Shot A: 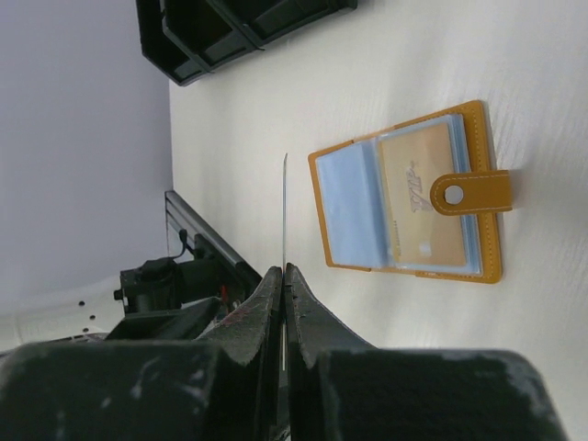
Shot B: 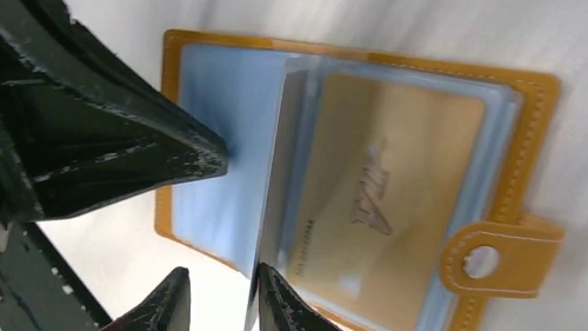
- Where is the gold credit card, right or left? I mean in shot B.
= right
